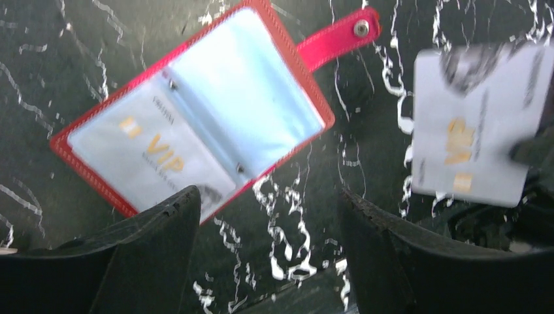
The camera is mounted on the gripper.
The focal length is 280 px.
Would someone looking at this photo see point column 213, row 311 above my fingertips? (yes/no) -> no
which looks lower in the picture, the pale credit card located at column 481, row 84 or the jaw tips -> the jaw tips
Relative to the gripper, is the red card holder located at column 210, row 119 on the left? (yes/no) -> yes
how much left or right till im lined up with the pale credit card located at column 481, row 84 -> 4.0 in to the right
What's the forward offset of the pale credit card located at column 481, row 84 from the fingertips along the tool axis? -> 1.2 in
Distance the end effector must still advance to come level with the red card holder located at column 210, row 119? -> 2.1 in
